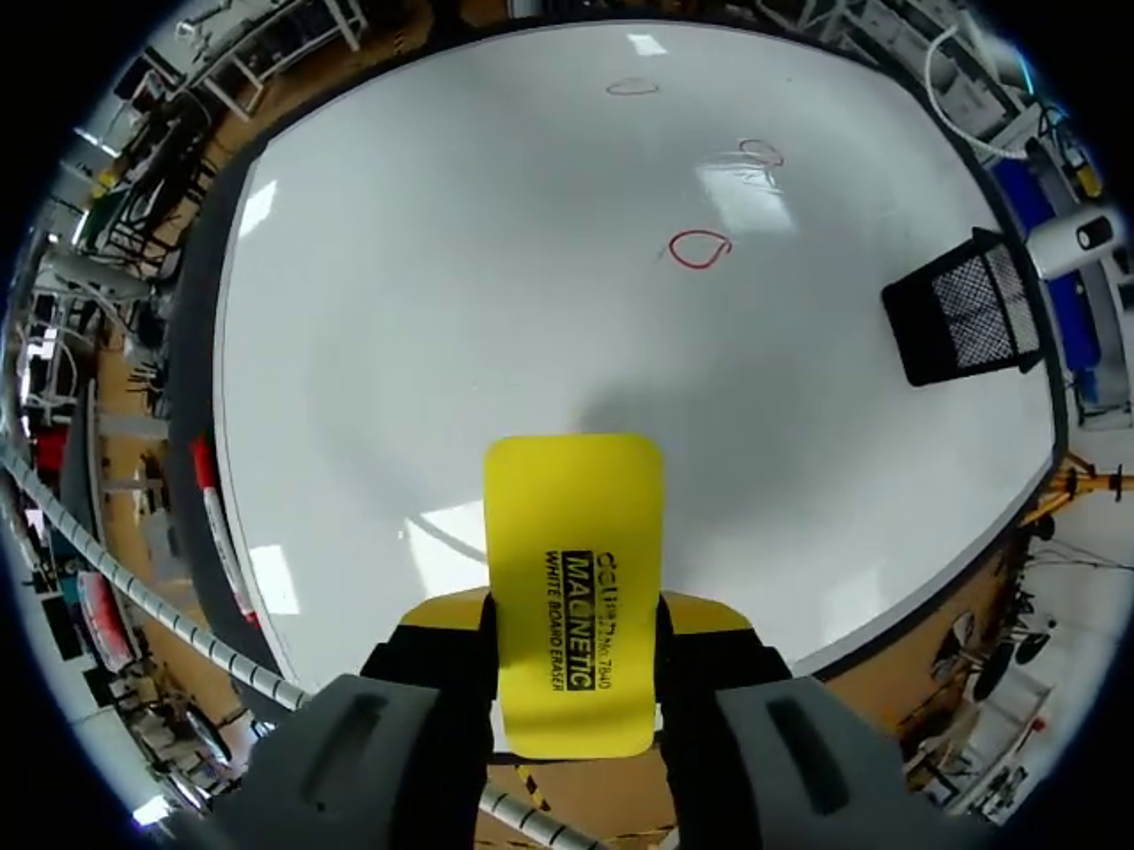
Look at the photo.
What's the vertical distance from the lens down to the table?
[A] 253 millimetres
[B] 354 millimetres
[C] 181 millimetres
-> [C] 181 millimetres
